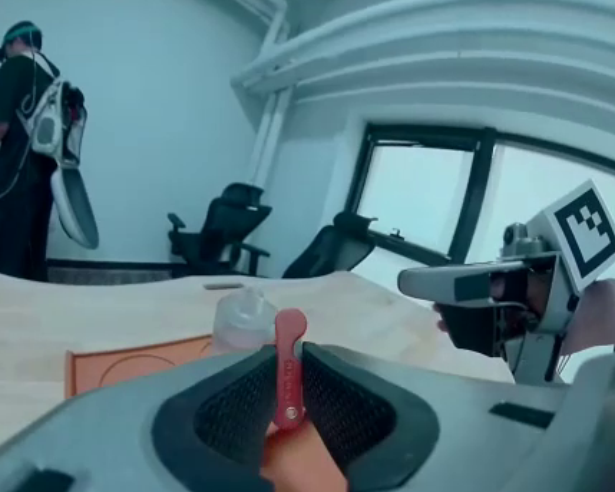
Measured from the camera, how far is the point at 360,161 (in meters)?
1.720

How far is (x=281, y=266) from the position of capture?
189.0 centimetres

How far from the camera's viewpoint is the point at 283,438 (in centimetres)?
20.5

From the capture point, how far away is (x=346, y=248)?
1342 mm

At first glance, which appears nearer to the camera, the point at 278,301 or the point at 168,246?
the point at 278,301

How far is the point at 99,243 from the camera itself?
4.493 feet

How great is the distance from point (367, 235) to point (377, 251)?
0.400 m

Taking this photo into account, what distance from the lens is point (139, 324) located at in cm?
29.6

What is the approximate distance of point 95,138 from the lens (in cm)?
110.3

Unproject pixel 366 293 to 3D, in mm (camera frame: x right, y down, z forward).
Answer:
(232, 185, 840)

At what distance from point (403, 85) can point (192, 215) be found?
2093 millimetres

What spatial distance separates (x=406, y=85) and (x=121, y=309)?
5.989 feet

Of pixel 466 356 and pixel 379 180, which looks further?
pixel 379 180

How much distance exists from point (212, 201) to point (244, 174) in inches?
43.08

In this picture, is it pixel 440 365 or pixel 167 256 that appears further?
pixel 167 256

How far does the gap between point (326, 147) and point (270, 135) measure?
52.7 centimetres

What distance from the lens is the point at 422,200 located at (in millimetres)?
1474

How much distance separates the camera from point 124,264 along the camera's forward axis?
1563mm

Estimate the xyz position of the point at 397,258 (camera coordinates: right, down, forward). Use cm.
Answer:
(66.1, 9.6, 155.2)

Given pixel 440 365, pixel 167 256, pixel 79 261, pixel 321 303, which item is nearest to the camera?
pixel 440 365

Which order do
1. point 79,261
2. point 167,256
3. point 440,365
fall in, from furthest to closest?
point 167,256 > point 79,261 > point 440,365

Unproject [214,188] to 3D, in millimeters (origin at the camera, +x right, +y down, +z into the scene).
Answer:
(-932, -582, 2010)

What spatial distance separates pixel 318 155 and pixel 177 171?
50.37 inches
